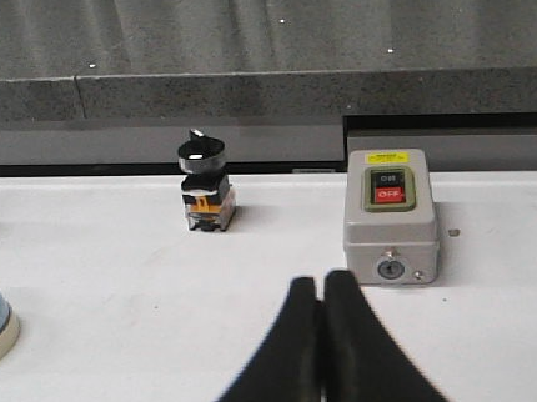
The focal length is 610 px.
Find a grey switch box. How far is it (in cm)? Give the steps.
Pixel: (391, 245)
Edges: (345, 216), (435, 216)
Apparent size = 435 - 345 = 90 px
True size: about 5.5 cm
Depth = focal length * true size / apparent size = 610 * 5.5 / 90 = 37.3 cm
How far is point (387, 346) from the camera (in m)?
0.09
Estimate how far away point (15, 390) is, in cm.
34.1
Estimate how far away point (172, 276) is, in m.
0.42
